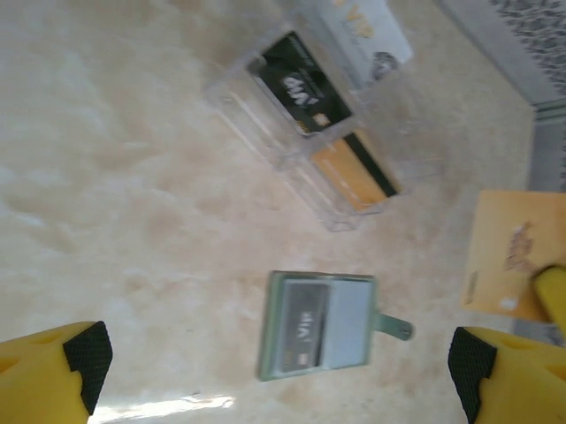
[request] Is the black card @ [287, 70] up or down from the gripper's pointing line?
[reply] up
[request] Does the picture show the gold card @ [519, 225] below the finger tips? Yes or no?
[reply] no
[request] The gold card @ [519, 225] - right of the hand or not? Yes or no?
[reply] yes
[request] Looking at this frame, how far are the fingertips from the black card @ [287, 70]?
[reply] roughly 24.3 centimetres
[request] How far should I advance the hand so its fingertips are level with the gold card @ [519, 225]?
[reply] roughly 10.8 centimetres
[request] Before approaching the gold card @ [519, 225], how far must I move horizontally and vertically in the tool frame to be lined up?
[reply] right: 13.9 centimetres, down: 2.1 centimetres
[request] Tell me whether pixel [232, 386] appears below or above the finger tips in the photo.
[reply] below
